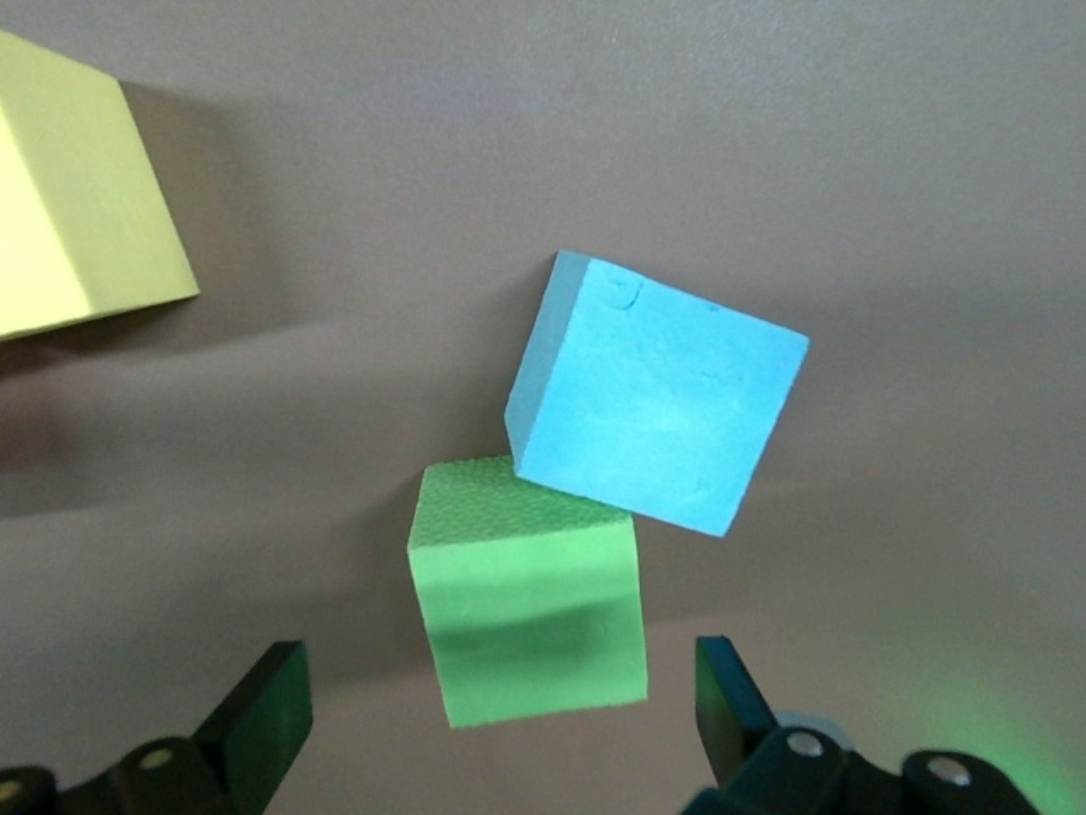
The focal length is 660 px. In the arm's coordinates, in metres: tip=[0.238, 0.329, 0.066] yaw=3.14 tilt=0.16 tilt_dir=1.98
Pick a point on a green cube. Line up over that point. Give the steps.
Green cube: pixel (528, 595)
Going straight down, the gripper lands at: (503, 625)
Error right in the picture ≈ 0.006 m
Error up in the picture ≈ 0.009 m
Picture right, in the arm's axes = (cos(yaw), sin(yaw)) = (cos(3.14), sin(3.14)) = (-1.000, 0.002)
Picture up, in the arm's axes = (-sin(yaw), cos(yaw)) = (-0.002, -1.000)
Move = error right * picture right + error up * picture up = 0.006 * (-1.000, 0.002) + 0.009 * (-0.002, -1.000) = (-0.006, -0.009) m
Goal = tip + move = (0.238, 0.329) + (-0.006, -0.009) = (0.232, 0.320) m
Distance to move = sqrt((-0.006)^2 + (-0.009)^2) = 0.011 m
Lined up before the move (within 0.02 m)? 0.011 < 0.02, so yes
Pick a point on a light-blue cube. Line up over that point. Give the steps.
Light-blue cube: pixel (660, 391)
Going straight down, the gripper lands at: (503, 625)
Error right in the picture ≈ 0.041 m
Error up in the picture ≈ 0.062 m
Picture right, in the arm's axes = (cos(yaw), sin(yaw)) = (cos(3.14), sin(3.14)) = (-1.000, 0.002)
Picture up, in the arm's axes = (-sin(yaw), cos(yaw)) = (-0.002, -1.000)
Move = error right * picture right + error up * picture up = 0.041 * (-1.000, 0.002) + 0.062 * (-0.002, -1.000) = (-0.041, -0.062) m
Goal = tip + move = (0.238, 0.329) + (-0.041, -0.062) = (0.197, 0.267) m
Distance to move = sqrt((-0.041)^2 + (-0.062)^2) = 0.074 m
Lined up before the move (within 0.02 m)? 0.074 >= 0.02, so no
